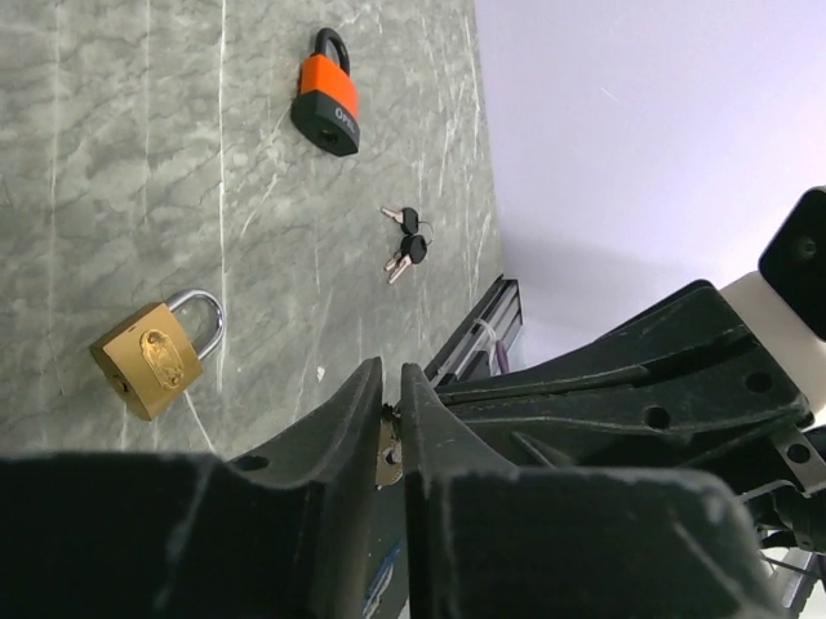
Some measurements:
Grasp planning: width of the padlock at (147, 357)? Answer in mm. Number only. 37
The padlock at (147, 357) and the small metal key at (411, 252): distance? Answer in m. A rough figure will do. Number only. 0.25
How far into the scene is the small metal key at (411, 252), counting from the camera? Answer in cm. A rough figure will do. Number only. 41
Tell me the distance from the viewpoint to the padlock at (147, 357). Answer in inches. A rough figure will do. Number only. 8
